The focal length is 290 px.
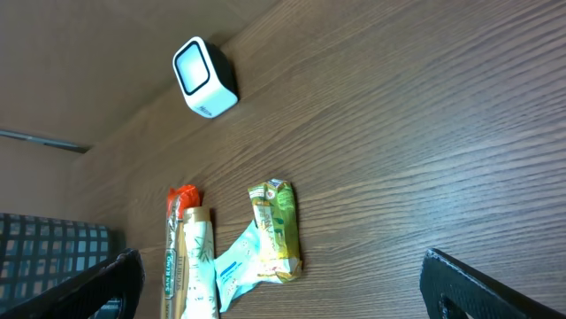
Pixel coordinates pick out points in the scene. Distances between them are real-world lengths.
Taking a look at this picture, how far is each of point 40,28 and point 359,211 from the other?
0.64 m

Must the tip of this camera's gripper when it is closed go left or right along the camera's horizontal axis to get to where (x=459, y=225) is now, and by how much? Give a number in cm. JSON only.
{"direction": "right", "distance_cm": 18.6}

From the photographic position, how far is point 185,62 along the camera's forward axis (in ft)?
1.74

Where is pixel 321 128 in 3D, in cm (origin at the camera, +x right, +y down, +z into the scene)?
(6.0, -4.3, 42.0)

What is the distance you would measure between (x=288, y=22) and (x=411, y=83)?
0.26 meters

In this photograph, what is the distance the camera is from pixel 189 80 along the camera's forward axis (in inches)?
20.90

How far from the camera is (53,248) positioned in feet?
1.83

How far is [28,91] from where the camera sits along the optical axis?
27.05 inches

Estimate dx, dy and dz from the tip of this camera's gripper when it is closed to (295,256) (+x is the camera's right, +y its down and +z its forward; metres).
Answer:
(0.021, 0.095, 0.285)

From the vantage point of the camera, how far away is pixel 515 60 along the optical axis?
0.969ft

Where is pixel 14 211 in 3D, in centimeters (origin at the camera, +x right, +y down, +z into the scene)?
(-86.4, 17.3, 92.4)

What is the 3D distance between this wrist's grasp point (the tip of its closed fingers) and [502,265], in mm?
281

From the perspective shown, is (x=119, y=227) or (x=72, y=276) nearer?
(x=72, y=276)

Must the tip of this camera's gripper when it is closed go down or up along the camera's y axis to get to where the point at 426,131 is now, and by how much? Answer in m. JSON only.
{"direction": "up", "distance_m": 0.066}

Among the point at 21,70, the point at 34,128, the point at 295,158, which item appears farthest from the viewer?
the point at 34,128

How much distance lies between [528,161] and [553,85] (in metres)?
0.08

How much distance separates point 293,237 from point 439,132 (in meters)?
0.22

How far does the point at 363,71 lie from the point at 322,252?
0.835 ft

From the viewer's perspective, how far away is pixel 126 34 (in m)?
0.56

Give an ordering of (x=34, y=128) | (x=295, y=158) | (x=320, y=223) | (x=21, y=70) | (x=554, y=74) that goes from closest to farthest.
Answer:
(x=554, y=74) < (x=320, y=223) < (x=295, y=158) < (x=21, y=70) < (x=34, y=128)

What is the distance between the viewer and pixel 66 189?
1011 mm

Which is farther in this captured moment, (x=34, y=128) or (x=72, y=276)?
(x=34, y=128)

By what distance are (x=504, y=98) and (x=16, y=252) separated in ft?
2.54

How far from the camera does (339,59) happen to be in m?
0.43

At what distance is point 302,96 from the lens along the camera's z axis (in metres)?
0.45

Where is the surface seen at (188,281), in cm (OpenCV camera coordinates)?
(-14.9, 20.0, 46.5)
